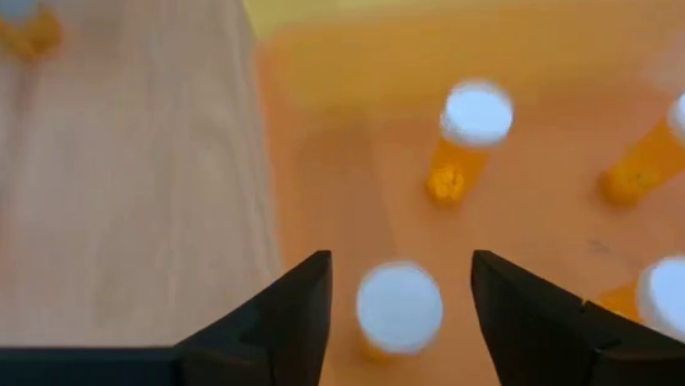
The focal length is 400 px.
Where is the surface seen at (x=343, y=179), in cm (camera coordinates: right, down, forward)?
(0.1, -0.7, 21.1)

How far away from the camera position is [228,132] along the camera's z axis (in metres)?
0.226

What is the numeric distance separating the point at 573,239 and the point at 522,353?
0.143 metres

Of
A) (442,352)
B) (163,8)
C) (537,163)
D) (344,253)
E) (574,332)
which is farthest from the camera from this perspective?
(163,8)

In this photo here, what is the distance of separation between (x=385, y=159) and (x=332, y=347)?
0.099 m

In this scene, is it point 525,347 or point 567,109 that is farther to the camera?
point 567,109

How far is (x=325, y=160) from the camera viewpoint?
21.7cm

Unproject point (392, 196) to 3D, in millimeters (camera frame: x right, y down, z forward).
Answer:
(26, 2, 206)

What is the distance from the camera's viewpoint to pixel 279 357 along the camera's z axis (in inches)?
2.43

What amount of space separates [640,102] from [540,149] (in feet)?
0.253

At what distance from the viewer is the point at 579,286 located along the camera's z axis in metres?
0.183

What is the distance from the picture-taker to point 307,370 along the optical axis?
79 mm

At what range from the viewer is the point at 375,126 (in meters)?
0.226

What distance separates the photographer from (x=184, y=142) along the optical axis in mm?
224

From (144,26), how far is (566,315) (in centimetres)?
29.0

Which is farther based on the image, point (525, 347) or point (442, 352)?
point (442, 352)

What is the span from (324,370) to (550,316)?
12.3 centimetres

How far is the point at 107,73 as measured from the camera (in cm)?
24.7

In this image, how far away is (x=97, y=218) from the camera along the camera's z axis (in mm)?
203

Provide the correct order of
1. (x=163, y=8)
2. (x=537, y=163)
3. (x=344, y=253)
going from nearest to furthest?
(x=344, y=253), (x=537, y=163), (x=163, y=8)

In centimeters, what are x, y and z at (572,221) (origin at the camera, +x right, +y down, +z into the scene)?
(11.8, 1.5, 19.8)

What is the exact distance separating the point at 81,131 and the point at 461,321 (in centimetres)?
22.4
